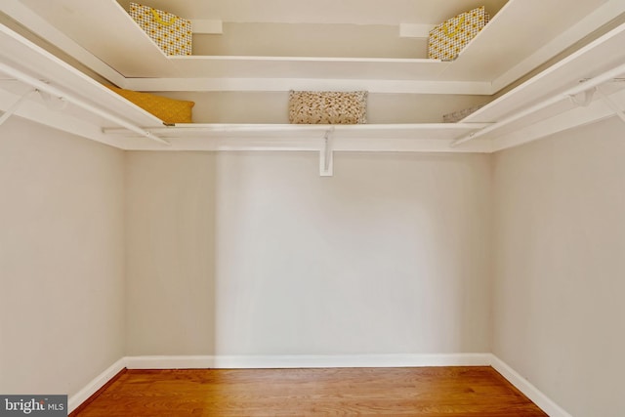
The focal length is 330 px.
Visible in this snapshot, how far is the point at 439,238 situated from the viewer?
216 cm

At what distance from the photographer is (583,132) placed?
146cm

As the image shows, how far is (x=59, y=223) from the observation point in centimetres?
154

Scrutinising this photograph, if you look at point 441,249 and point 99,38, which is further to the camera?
point 441,249

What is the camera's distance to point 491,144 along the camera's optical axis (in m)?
2.10

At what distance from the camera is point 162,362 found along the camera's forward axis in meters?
2.09

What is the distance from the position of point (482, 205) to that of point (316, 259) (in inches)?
45.5

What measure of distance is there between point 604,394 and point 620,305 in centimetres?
39

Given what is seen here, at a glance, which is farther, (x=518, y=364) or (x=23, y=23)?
(x=518, y=364)

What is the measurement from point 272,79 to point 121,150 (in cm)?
106

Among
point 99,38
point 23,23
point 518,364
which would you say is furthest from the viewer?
point 518,364

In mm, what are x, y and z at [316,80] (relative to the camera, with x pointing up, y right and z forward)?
(820, 28, 2102)

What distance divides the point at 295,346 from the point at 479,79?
82.0 inches

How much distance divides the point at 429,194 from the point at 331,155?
70 cm

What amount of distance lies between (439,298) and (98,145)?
226cm

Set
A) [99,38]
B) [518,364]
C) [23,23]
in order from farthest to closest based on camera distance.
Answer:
[518,364], [99,38], [23,23]

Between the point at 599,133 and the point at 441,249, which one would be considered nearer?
the point at 599,133

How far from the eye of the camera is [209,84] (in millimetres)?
2096

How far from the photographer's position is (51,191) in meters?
1.49

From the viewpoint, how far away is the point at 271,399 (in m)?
1.78

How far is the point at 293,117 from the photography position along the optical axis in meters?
2.01

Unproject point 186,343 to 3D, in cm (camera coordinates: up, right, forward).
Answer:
(-87, -81, 211)

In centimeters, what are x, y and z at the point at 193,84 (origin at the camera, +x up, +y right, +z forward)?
(79, -76, 209)
